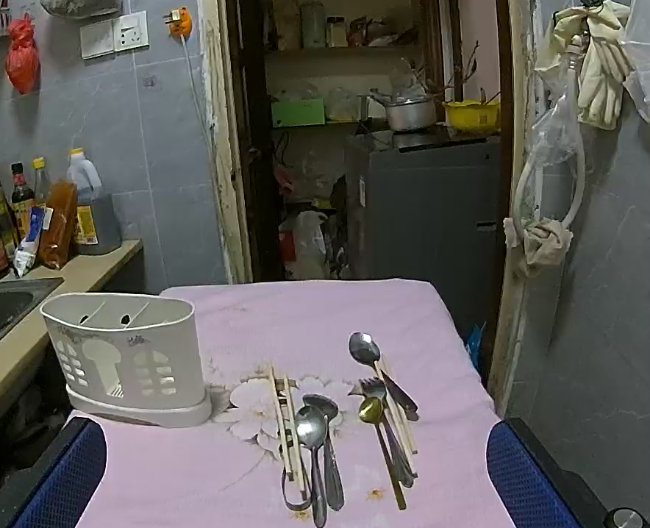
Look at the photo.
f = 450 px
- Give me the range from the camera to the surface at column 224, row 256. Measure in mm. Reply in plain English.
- The photo places the surface at column 224, row 256 at a depth of 1077 millimetres.
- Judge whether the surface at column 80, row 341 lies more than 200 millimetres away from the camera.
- yep
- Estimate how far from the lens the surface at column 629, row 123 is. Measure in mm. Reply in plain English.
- The surface at column 629, row 123 sits 712 millimetres from the camera.
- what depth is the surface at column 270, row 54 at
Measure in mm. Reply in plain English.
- From the lens, the surface at column 270, row 54 is about 2064 millimetres away.
